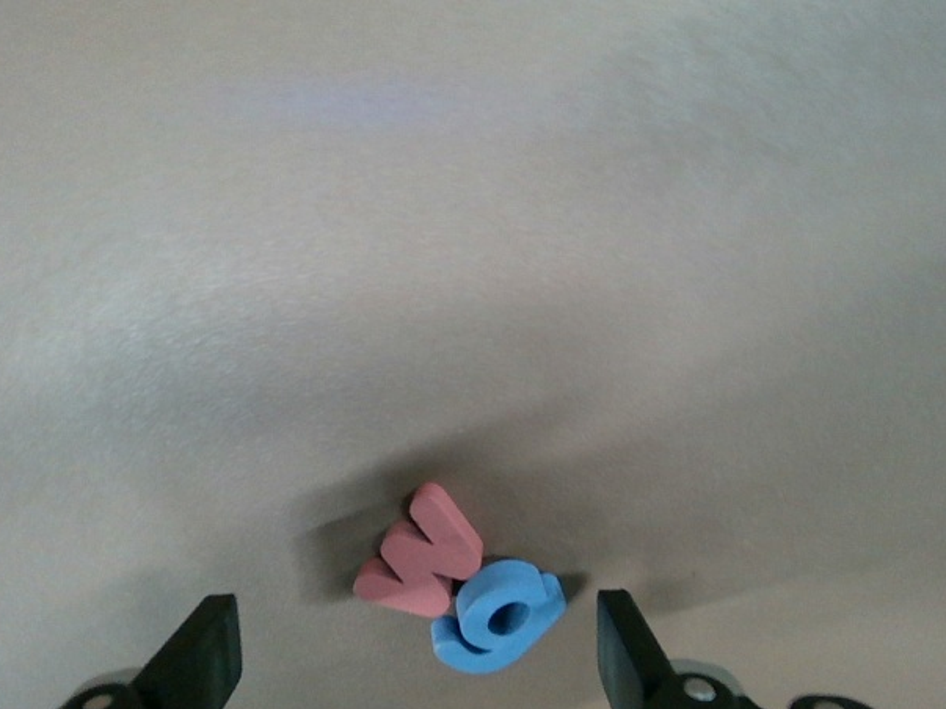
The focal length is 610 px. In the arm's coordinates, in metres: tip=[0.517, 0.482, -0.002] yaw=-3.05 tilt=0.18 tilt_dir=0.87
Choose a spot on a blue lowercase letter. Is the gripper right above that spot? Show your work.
Blue lowercase letter: at (496, 620)
Spot straight below the gripper: (420, 600)
Error right in the picture ≈ 0.021 m
Error up in the picture ≈ -0.003 m
Picture right, in the arm's axes = (cos(yaw), sin(yaw)) = (cos(-3.05), sin(-3.05)) = (-0.996, -0.091)
Picture up, in the arm's axes = (-sin(yaw), cos(yaw)) = (0.091, -0.996)
Move = error right · picture right + error up · picture up = 0.021 · (-0.996, -0.091) + (-0.003) · (0.091, -0.996) = (-0.021, 0.001) m
Target = tip + move = (0.517, 0.482) + (-0.021, 0.001) = (0.496, 0.483) m
Distance to move = √((-0.021)² + 0.001²) = 0.021 m
Lined up (within 0.02 m)? 0.021 ≥ 0.02, so no
